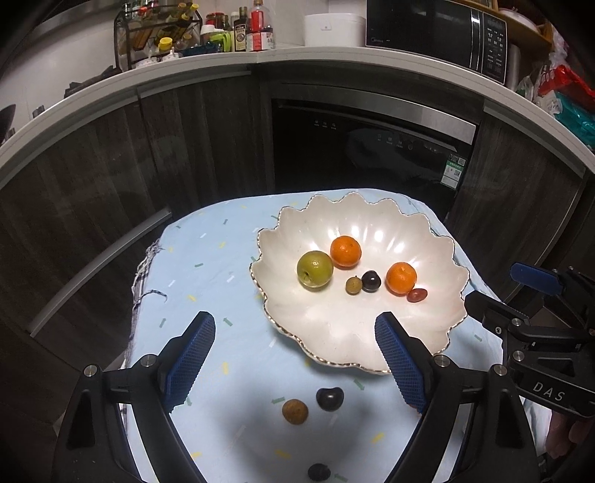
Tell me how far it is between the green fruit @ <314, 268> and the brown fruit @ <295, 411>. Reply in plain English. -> The direct distance between the green fruit @ <314, 268> and the brown fruit @ <295, 411> works out to 0.169 m.
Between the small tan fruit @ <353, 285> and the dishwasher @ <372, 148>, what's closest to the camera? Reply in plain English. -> Of the small tan fruit @ <353, 285> and the dishwasher @ <372, 148>, the one in front from the camera's view is the small tan fruit.
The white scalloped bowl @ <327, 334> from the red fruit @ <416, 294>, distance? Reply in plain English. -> Measured point to point, the white scalloped bowl @ <327, 334> and the red fruit @ <416, 294> are 0.134 m apart.
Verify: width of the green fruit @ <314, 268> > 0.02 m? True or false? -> True.
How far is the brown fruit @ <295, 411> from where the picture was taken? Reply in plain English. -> The brown fruit @ <295, 411> has a depth from the camera of 0.182 m.
